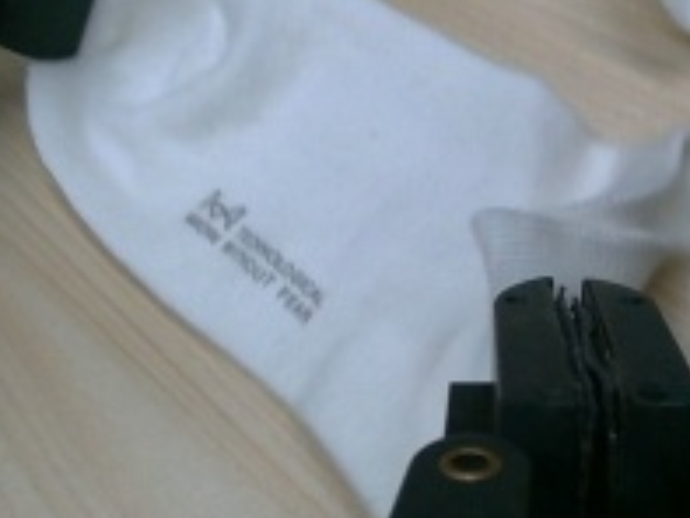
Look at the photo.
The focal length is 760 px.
distance camera to the spot at 306,246 (millimeters) ... 164
3D distance between the spot at 551,309 and the spot at 579,127 (millimeters) ... 78
sensor-to-spot at 173,474 distance (millimeters) ... 154
depth at the spot at 425,145 (millimeters) ... 162
distance camera to the spot at 152,75 (millimeters) ... 198
extra camera distance the spot at 579,127 compared to the spot at 562,306 (millimeters) ... 60
line length the spot at 562,306 to the spot at 425,145 (millimeters) ... 75
camera range to the spot at 551,309 (millimeters) ... 89
